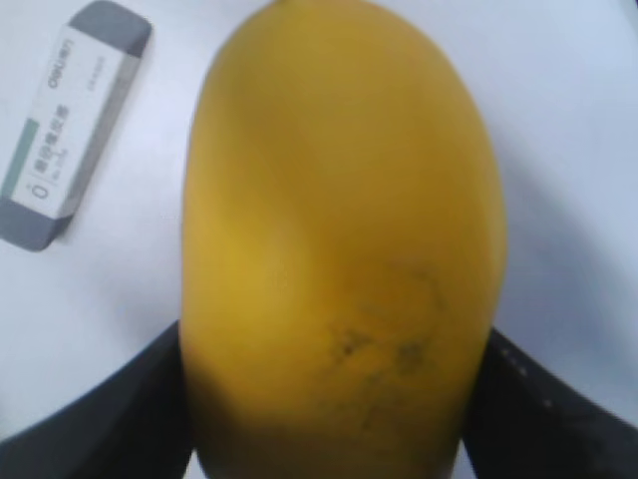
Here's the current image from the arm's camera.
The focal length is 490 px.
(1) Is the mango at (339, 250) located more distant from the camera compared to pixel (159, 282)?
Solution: no
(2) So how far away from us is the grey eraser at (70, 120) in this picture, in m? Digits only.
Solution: 0.119
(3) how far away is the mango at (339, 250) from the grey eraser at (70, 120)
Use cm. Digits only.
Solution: 8.1
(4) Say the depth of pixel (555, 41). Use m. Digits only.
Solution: 0.123
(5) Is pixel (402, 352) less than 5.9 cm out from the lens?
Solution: no
